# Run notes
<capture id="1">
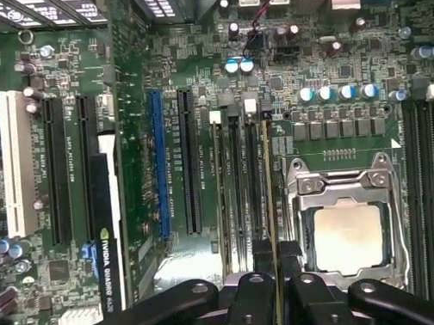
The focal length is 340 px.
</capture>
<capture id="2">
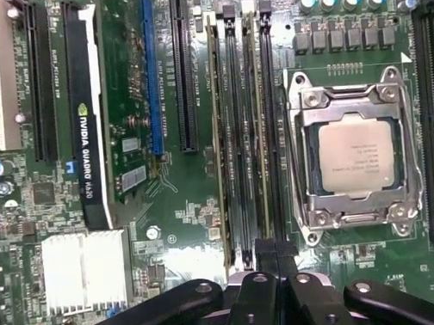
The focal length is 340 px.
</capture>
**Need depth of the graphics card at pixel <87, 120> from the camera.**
It's about 13.0 cm away.

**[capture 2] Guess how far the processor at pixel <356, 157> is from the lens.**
The camera is 19.8 cm from the processor at pixel <356, 157>.

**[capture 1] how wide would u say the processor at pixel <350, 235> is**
It's about 4.4 cm across.

